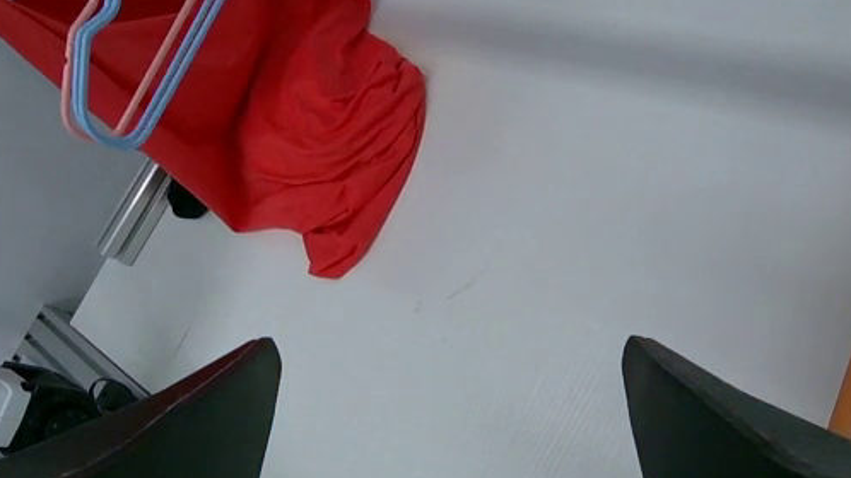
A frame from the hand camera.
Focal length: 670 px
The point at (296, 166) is 4.5 centimeters above the table.
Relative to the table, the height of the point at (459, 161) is 0.0 centimeters.
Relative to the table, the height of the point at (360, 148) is 3.2 centimeters.
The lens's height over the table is 45.9 centimeters.
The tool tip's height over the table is 33.3 centimeters.
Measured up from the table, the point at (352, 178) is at 3.0 centimeters.
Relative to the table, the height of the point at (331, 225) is 1.8 centimeters.
